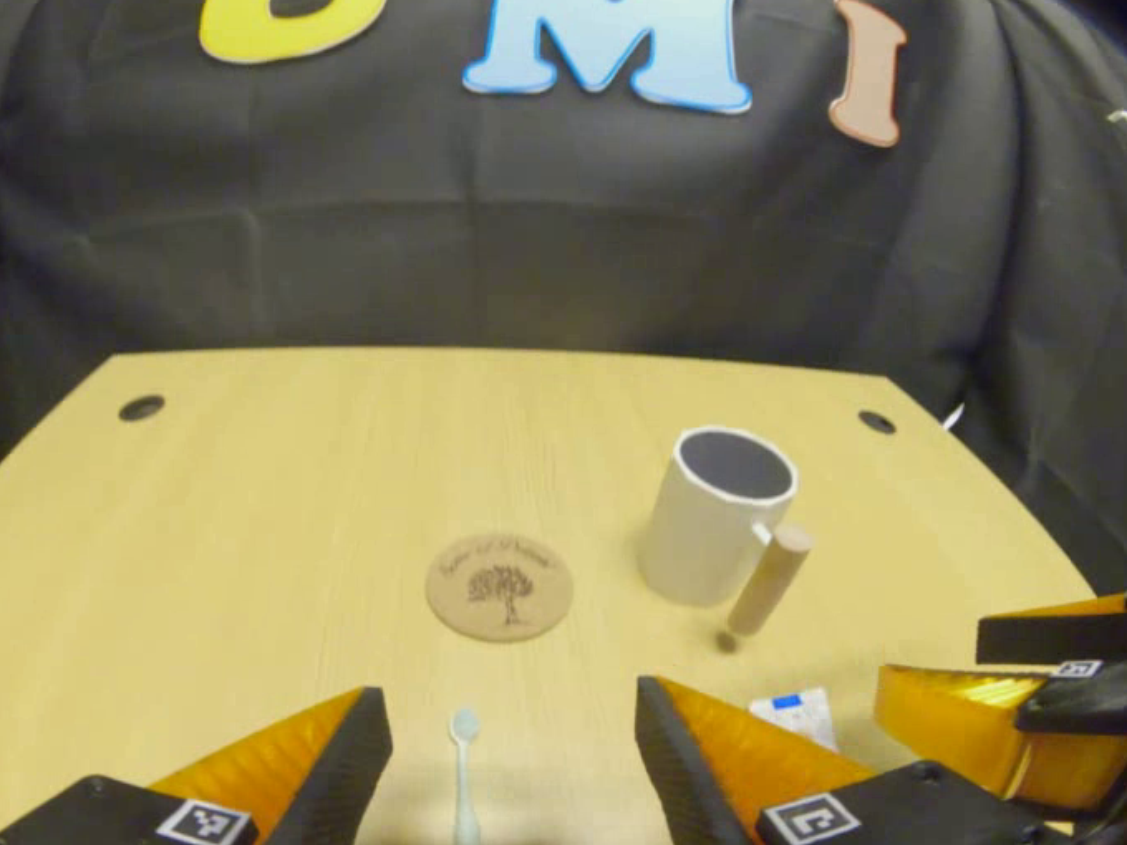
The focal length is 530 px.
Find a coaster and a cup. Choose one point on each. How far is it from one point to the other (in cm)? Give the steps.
Coaster: pixel (494, 579), depth: about 35.9 cm
Cup: pixel (716, 537), depth: about 30.8 cm
Offset in the image plane: about 14.5 cm
Depth offset = 35.9 - 30.8 = 5.1 cm
Straight-line distance = sqrt(offset in the image plane^2 + depth offset^2) = sqrt(14.5^2 + 5.1^2) = 15.4 cm
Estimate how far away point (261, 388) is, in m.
0.59
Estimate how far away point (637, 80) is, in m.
0.53
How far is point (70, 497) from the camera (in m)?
0.39
